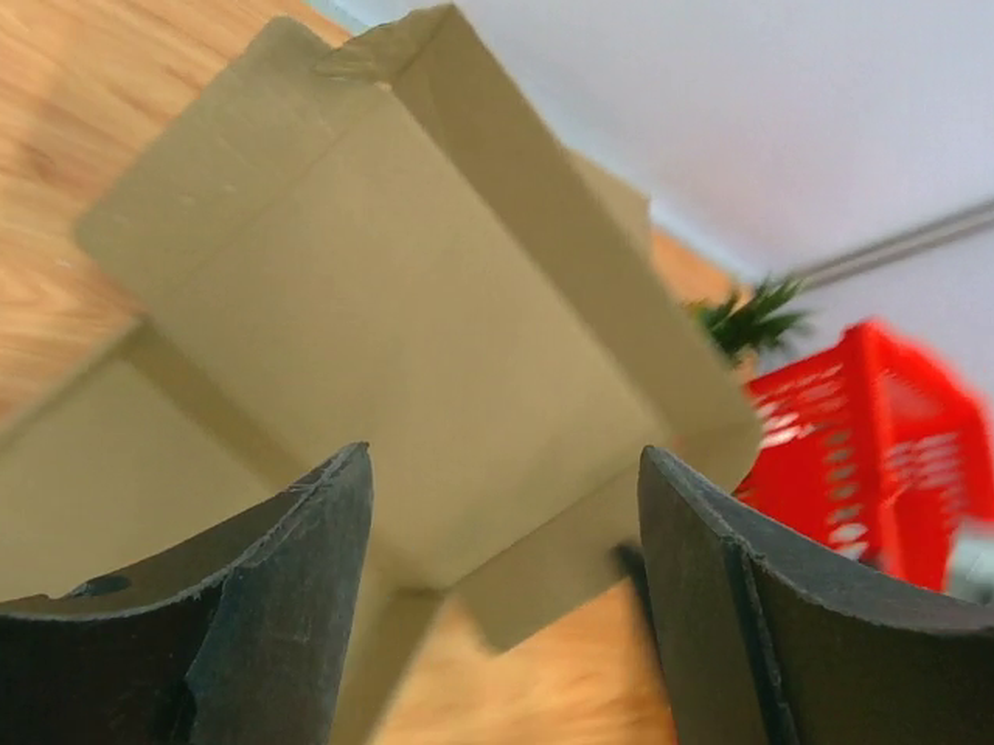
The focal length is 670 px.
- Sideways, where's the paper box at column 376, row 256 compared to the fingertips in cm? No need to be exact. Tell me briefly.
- Just about 7 centimetres to the left.
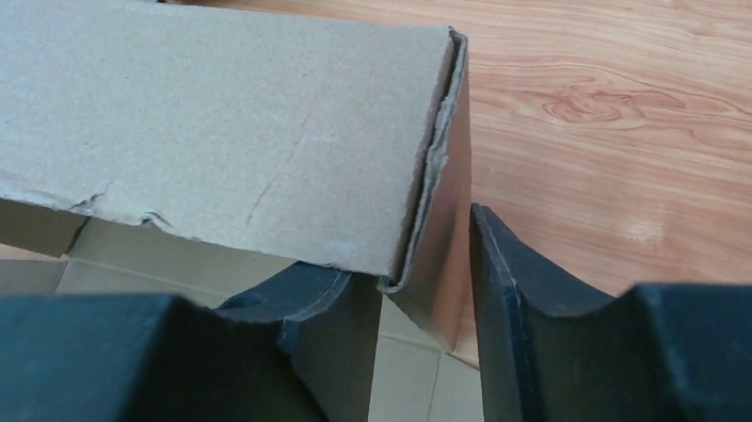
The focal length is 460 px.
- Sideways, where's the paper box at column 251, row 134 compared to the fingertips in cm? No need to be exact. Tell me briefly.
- Just about 3 centimetres to the left.
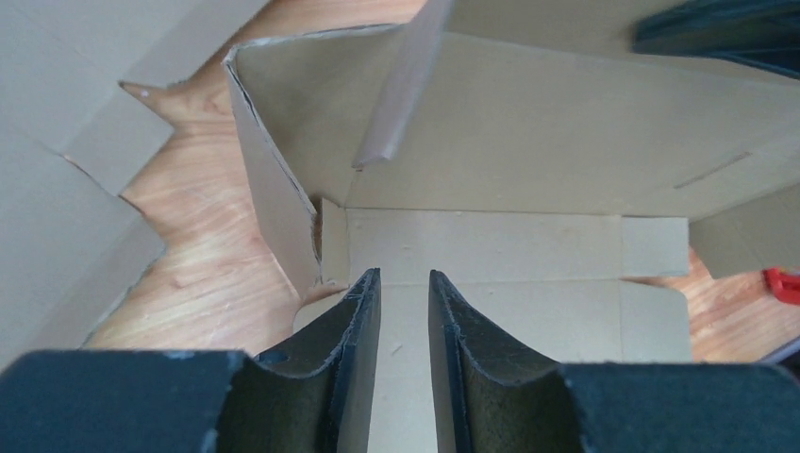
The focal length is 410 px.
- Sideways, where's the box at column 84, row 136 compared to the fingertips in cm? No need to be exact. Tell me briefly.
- Just about 21 centimetres to the left.
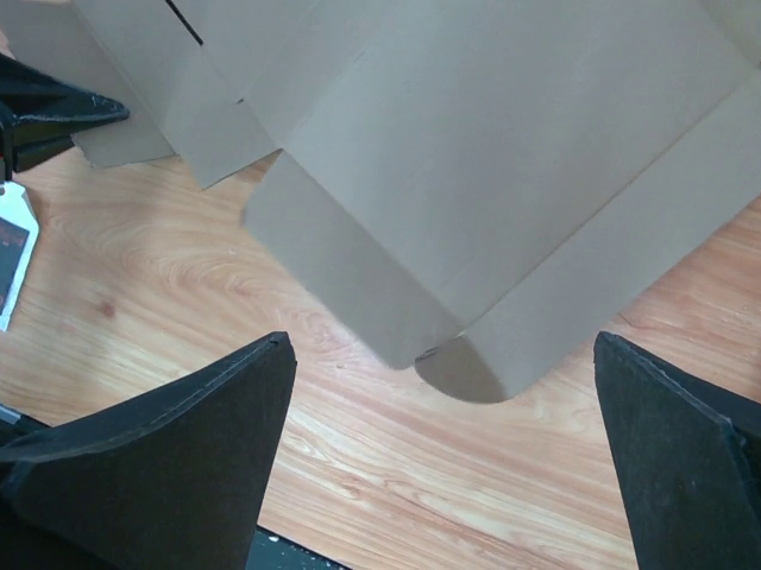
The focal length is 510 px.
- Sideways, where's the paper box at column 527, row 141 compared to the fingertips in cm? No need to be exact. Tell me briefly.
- Just about 6 centimetres to the right.
